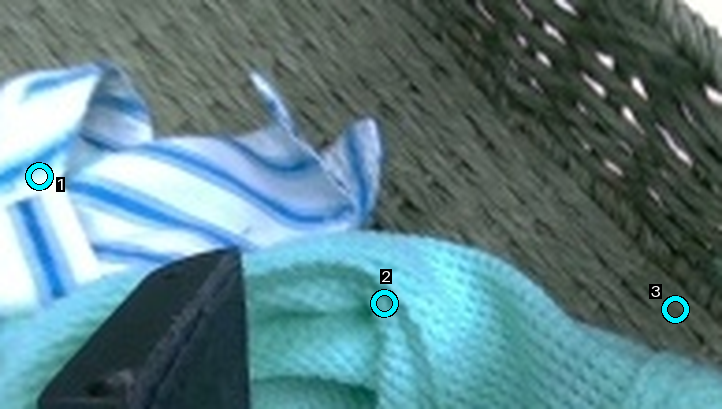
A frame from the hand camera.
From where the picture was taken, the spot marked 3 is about 17.8 cm away.
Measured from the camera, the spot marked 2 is 15.2 cm away.
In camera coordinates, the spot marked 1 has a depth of 17.6 cm.
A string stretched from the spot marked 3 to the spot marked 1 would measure 14.2 cm.
